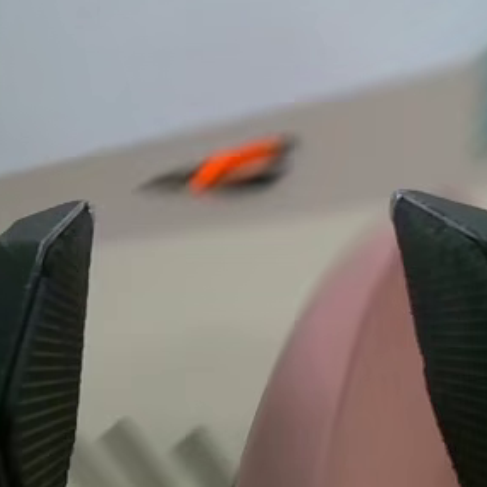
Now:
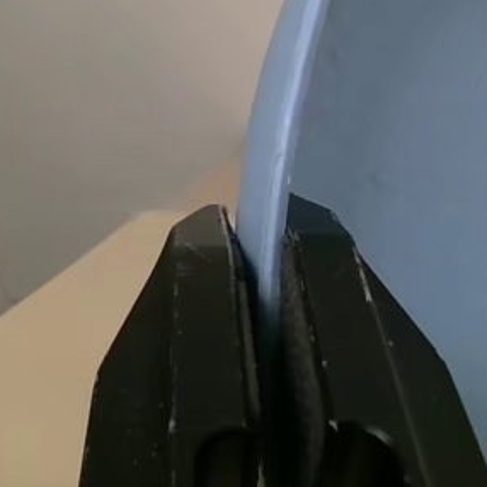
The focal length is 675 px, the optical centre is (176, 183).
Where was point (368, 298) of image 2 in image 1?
on the gripper
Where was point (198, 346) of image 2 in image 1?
on the gripper
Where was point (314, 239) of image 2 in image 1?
on the gripper
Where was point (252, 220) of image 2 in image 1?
moved
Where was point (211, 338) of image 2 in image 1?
on the gripper
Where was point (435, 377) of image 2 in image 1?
on the gripper
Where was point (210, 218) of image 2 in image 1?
on the gripper
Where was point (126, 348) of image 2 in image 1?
on the gripper
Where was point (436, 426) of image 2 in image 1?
on the gripper
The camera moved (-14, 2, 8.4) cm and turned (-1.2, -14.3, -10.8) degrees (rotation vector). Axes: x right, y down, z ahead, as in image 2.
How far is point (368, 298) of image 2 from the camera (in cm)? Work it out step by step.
Same point in image 1: it moves with the camera, so can't triangulate
Depth by eye ~ 6.9 cm
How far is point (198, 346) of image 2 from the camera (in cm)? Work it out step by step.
Same point in image 1: it moves with the camera, so can't triangulate
Depth by eye ~ 6.5 cm
